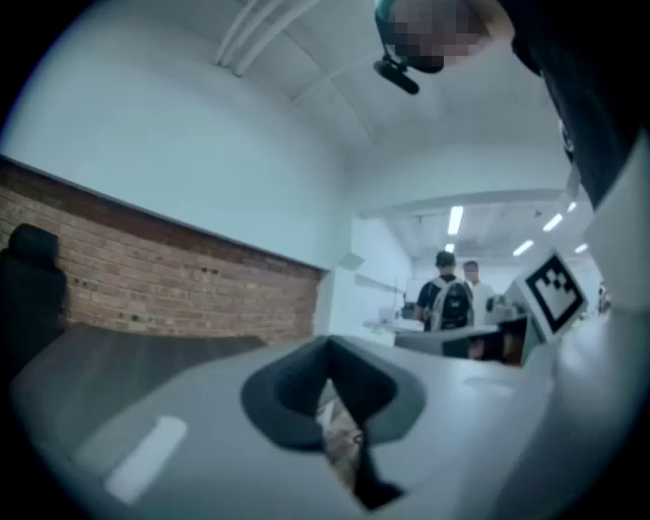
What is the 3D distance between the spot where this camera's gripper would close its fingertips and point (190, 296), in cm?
102.7

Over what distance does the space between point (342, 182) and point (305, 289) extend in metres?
1.412

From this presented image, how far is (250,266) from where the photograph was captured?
1.042 metres

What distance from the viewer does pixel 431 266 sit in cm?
534.2

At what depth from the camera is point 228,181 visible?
30.99 inches

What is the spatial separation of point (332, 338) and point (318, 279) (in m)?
1.528

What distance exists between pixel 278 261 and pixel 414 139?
2.026 m

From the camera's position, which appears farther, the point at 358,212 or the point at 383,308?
the point at 383,308

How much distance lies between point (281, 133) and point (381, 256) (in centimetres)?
246.5

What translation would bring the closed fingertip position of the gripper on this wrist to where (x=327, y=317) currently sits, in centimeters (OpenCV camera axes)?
(0.6, 52.8, 136.5)

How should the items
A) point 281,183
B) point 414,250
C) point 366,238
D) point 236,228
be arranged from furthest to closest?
1. point 414,250
2. point 366,238
3. point 281,183
4. point 236,228

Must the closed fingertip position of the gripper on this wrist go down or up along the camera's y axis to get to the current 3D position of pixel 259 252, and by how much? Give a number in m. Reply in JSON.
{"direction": "up", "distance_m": 0.108}

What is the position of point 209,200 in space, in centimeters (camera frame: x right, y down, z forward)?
(-66.1, -33.6, 71.2)

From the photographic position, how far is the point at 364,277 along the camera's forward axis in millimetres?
2289

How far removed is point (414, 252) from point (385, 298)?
299.9 cm

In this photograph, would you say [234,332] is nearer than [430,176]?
Yes

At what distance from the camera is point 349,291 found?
1.751 metres

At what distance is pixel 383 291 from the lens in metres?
3.310

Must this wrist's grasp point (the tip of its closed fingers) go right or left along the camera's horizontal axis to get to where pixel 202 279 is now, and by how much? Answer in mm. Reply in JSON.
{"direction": "left", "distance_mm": 763}

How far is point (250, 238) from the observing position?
92.0 centimetres

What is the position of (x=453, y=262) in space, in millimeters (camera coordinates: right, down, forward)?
(1098, 25, 1095)

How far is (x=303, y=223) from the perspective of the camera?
1.289 m

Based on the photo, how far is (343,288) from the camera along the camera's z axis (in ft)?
5.423

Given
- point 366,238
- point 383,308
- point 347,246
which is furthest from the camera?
point 383,308

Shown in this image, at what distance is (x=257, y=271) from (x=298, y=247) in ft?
1.235

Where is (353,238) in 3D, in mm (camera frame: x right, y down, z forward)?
(288, -223, 1558)
